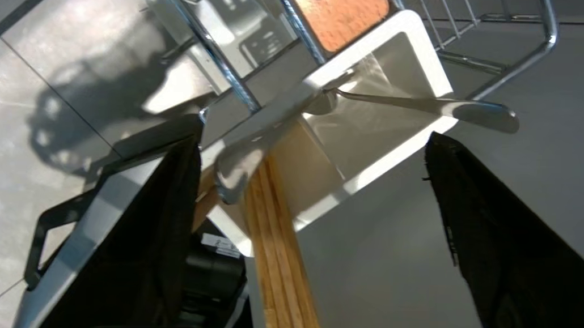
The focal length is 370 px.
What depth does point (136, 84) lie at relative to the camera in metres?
0.72

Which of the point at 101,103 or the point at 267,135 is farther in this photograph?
the point at 101,103

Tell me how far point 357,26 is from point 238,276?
593 millimetres

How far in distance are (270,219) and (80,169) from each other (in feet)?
2.21

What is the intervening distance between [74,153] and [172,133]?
20.0 cm

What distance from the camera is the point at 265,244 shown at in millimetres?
217

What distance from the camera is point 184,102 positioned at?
74.9 cm

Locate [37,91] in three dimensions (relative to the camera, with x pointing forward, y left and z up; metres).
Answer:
(0.686, 0.484, 0.138)

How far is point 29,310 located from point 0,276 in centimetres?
29.9

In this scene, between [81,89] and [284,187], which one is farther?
[81,89]

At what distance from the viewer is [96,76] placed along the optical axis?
2.287 ft

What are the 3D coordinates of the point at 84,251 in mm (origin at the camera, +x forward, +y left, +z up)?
(571, 327, -138)

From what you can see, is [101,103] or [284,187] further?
[101,103]

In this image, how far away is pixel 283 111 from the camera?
20.2 centimetres

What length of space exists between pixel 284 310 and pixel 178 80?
635 mm

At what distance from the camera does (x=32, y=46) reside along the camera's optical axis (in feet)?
2.17

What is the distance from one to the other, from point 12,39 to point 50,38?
6.5 cm

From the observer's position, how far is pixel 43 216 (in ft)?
1.84

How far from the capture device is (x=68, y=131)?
0.72m

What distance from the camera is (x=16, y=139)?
2.326 ft

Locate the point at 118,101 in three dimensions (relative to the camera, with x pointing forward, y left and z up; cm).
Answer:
(72.1, 34.3, 12.3)
